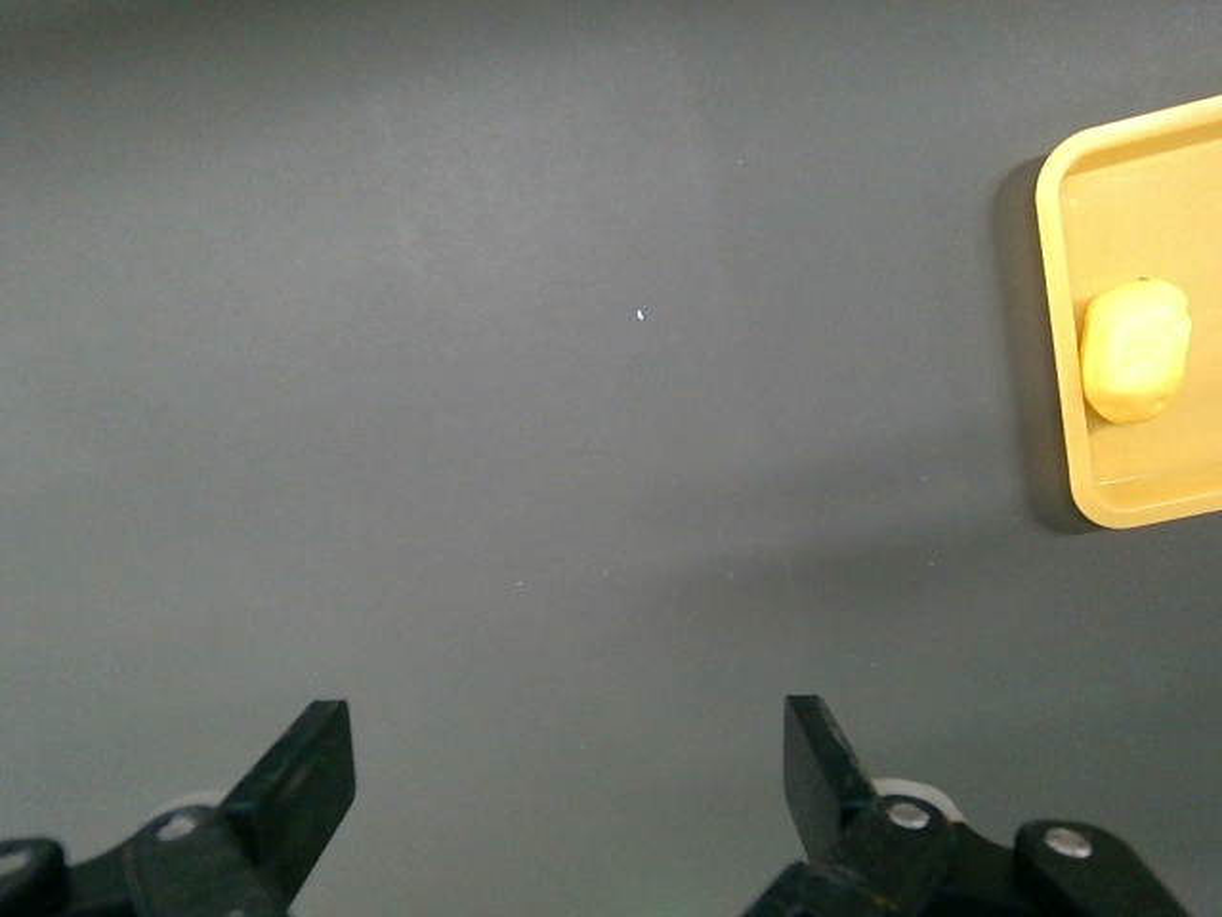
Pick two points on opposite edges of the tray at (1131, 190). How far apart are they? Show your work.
True span ≈ 26.5 cm
Edges: (1129, 119), (1129, 526)
Span in pixels = 526 - 119 = 407 px
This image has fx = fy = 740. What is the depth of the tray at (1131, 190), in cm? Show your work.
Depth = focal length · true span / span in pixels = 740 · 26.5 / 407 = 48.2 cm
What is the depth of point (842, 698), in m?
0.575
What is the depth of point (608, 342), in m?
0.530
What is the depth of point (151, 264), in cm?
53.7
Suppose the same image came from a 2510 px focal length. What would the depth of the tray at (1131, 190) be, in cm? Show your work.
Depth = focal length · true span / span in pixels = 2510 · 26.5 / 407 = 163.4 cm
